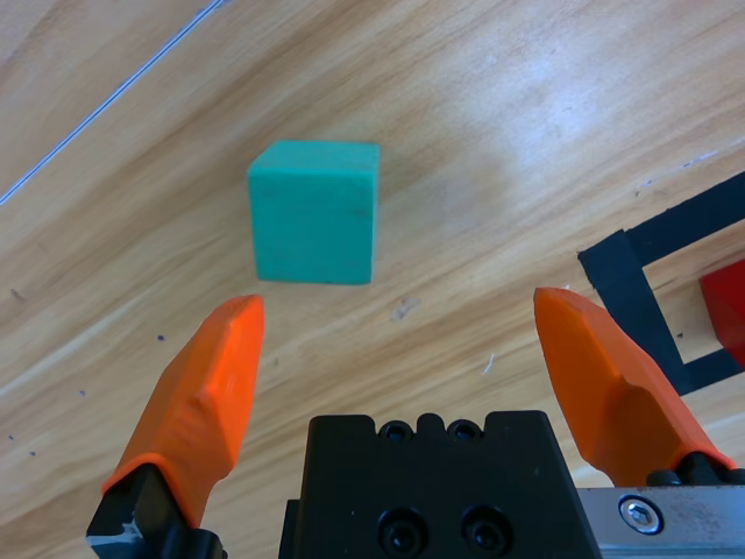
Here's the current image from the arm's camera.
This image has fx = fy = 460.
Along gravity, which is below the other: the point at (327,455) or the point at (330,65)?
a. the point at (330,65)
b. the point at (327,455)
a
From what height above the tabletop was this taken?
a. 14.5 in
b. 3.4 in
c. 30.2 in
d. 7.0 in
d
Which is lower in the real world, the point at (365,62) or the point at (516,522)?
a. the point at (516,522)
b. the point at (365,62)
b
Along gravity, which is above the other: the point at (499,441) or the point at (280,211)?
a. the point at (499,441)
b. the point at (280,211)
a
